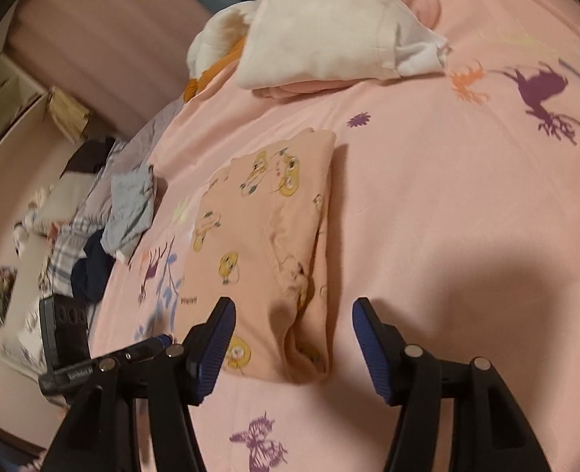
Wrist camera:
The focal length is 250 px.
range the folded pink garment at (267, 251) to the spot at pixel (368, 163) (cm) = 9.7
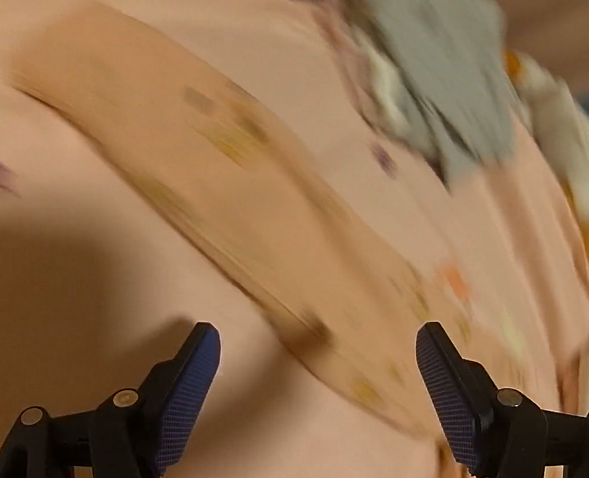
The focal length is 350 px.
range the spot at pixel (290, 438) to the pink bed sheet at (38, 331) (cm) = 10.0
